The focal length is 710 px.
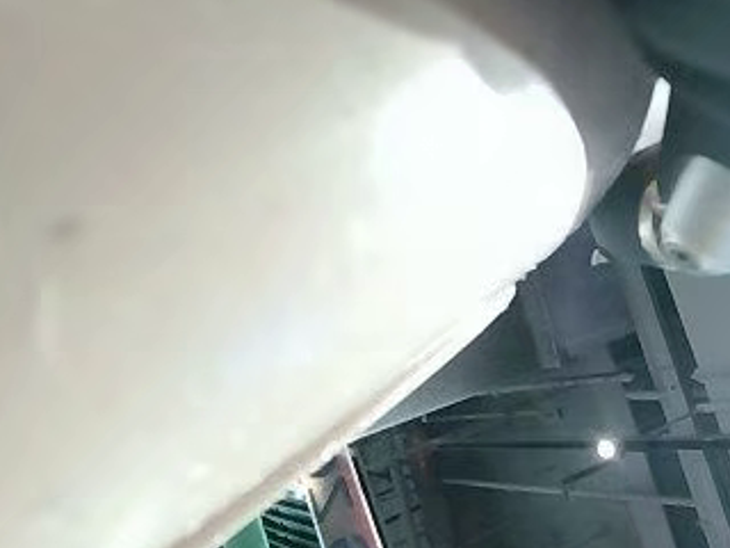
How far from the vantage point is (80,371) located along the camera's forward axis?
6.4 centimetres

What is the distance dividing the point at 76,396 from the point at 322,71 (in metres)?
0.037

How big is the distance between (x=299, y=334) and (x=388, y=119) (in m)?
0.026

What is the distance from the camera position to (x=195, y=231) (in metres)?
0.067

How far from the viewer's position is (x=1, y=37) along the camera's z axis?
0.060m

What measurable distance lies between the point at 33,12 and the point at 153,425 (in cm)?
4.0

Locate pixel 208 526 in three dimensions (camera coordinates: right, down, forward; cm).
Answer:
(-1.9, 3.0, 8.8)

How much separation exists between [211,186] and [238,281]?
0.011 meters

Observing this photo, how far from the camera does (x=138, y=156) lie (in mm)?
61

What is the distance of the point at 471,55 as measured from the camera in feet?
0.247

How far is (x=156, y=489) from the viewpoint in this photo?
7.9 centimetres

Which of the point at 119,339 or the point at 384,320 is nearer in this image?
the point at 119,339

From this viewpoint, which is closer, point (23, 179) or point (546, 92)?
point (23, 179)

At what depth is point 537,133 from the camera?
0.089 metres

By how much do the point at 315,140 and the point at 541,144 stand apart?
1.38 inches

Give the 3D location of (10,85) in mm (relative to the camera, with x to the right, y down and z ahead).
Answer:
(-31, -16, 61)

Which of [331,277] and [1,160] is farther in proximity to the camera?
[331,277]

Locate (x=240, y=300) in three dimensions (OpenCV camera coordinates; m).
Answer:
(-0.013, 0.003, 0.072)

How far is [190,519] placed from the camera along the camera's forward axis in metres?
0.086

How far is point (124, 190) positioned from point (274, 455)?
4.0 cm

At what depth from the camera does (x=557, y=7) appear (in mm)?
79
